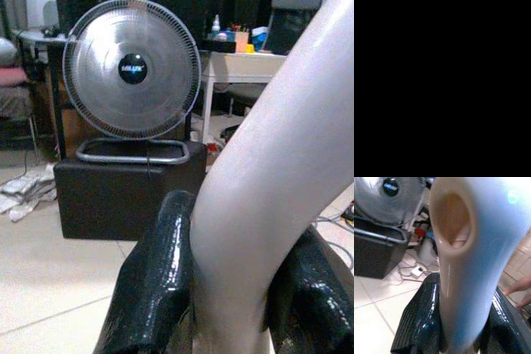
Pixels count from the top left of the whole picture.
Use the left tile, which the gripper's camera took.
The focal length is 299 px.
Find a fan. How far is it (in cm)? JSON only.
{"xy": [131, 70], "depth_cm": 89.6}
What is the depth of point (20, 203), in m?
1.145
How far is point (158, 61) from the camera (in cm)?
92.0
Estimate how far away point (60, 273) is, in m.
0.890
